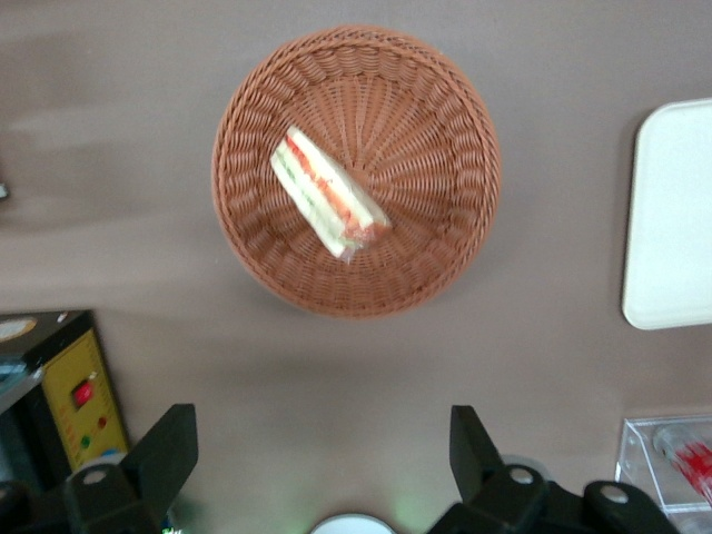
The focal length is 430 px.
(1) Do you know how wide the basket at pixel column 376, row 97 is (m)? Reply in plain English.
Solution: 0.286 m or so.
